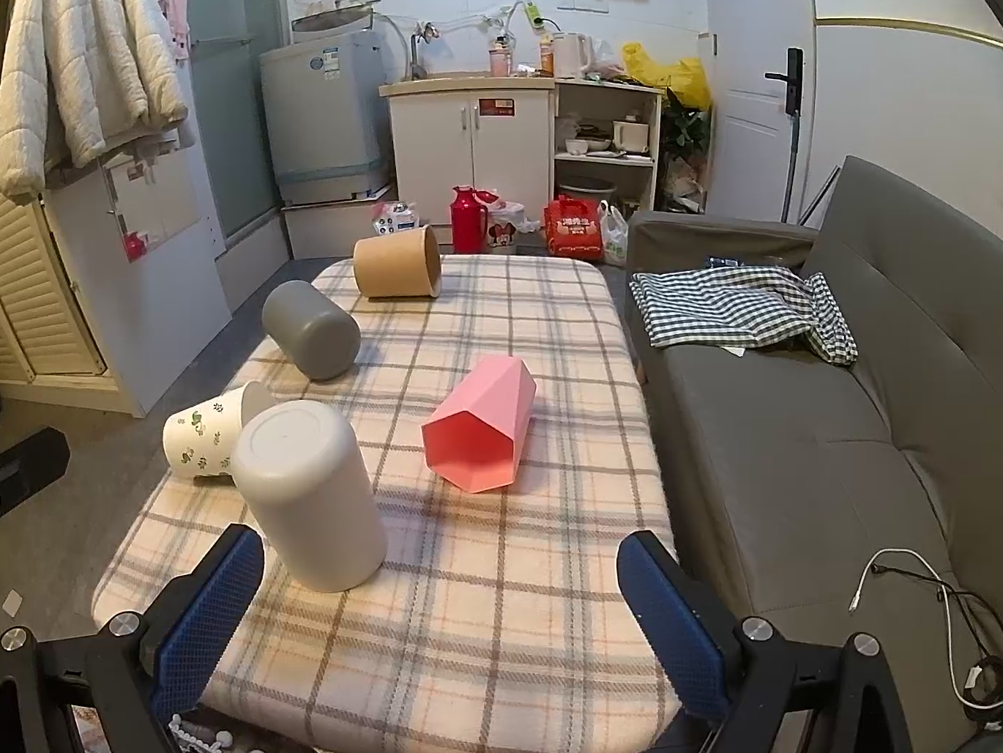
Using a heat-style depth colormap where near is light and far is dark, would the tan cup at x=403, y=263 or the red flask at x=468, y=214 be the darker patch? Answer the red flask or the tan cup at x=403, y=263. The red flask.
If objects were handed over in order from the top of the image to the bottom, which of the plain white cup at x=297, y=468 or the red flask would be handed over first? The red flask.
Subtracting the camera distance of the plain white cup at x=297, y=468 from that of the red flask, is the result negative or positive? Positive.
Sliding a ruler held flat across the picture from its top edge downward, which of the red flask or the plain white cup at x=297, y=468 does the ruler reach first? The red flask.
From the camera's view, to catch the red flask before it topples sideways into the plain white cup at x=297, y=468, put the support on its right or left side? Left.
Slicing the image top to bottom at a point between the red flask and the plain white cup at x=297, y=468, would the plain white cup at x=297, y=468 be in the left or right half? Left.
